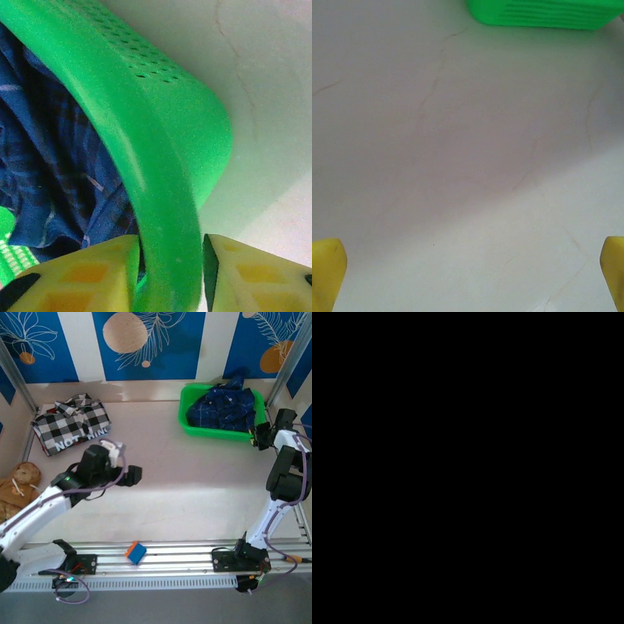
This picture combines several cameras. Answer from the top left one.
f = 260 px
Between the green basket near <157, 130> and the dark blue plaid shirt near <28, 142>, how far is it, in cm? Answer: roughly 16.6 centimeters
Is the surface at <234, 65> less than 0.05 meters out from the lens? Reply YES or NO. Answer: NO
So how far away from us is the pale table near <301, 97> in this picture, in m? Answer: 0.107 meters.
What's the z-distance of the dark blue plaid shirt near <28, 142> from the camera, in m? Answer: Close to 0.197 meters.
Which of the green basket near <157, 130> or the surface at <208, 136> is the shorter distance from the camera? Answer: The green basket near <157, 130>.
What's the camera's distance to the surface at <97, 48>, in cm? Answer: 6.3 centimeters, roughly.
